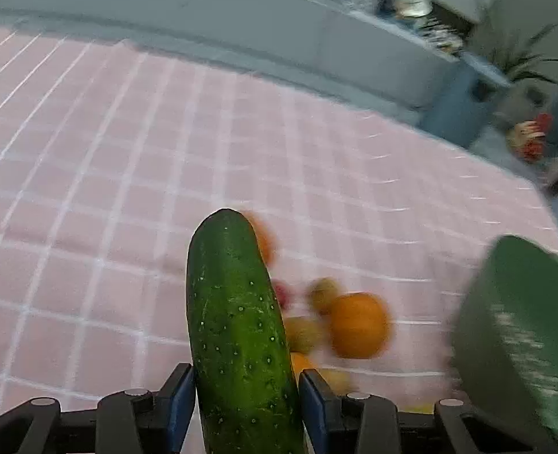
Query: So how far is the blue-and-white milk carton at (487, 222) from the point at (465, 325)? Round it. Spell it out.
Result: No blue-and-white milk carton in view
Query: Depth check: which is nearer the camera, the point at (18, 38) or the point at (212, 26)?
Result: The point at (18, 38)
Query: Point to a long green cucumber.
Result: (240, 345)
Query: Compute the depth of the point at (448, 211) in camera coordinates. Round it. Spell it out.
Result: Forty-nine centimetres
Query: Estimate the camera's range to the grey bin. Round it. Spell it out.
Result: Grey bin not visible
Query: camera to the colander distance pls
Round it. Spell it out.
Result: Thirty-seven centimetres
